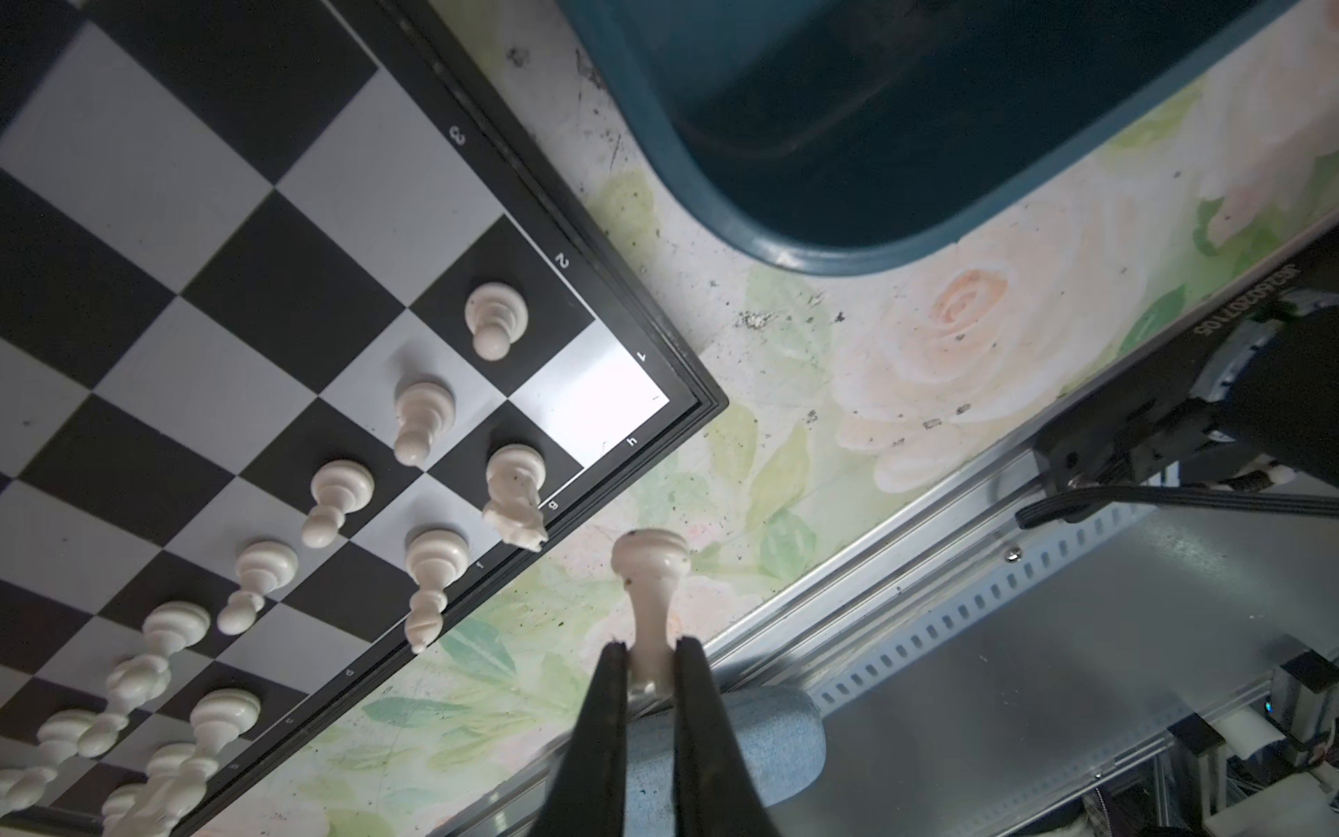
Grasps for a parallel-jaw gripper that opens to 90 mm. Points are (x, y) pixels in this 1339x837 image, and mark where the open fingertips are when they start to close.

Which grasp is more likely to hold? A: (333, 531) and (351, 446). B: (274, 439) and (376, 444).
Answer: A

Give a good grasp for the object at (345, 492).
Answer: [[288, 483], [384, 479]]

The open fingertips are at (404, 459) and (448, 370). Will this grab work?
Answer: Yes

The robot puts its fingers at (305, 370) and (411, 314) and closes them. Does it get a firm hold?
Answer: No

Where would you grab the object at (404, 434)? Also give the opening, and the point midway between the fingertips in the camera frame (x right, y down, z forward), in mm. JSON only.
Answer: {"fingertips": [[389, 474], [471, 361]], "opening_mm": 44, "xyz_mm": [-64, 5, 135]}

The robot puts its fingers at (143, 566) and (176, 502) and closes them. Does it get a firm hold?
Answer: No

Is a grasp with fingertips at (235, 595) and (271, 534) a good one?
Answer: Yes

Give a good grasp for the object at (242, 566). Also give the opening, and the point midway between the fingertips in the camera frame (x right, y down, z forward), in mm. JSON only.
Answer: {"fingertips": [[203, 556], [318, 589]], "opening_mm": 32, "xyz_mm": [-122, 50, 148]}

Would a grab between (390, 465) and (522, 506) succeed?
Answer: No

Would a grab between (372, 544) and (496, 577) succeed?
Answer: Yes

